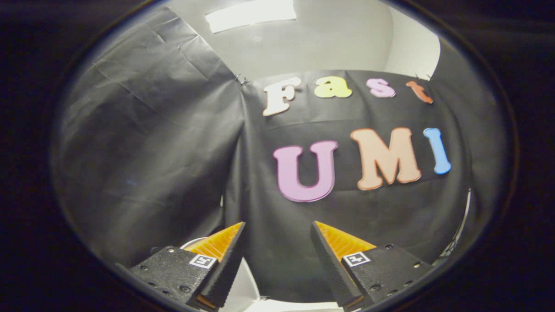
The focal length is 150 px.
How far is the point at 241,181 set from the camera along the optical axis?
0.690 metres

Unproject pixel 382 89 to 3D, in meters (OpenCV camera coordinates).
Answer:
(0.627, -0.467, 0.628)

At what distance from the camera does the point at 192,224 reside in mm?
449

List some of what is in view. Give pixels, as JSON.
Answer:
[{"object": "bright ceiling panel", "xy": [250, 13]}]

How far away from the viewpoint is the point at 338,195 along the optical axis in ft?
1.745

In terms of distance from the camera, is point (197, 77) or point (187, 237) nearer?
point (187, 237)

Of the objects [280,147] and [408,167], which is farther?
[280,147]

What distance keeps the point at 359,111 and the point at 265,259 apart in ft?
3.056

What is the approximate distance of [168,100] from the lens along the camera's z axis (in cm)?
53.4

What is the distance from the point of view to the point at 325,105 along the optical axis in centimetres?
73.3

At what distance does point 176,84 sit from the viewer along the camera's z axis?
0.569 metres

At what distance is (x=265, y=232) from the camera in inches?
21.97

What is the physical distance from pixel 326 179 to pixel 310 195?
0.327 feet

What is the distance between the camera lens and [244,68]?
1401 mm

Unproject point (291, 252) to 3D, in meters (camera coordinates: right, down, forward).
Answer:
(0.051, 0.461, 0.484)

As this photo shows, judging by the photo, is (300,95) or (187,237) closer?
(187,237)

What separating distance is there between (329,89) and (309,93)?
133 mm

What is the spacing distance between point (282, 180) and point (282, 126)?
0.333 meters
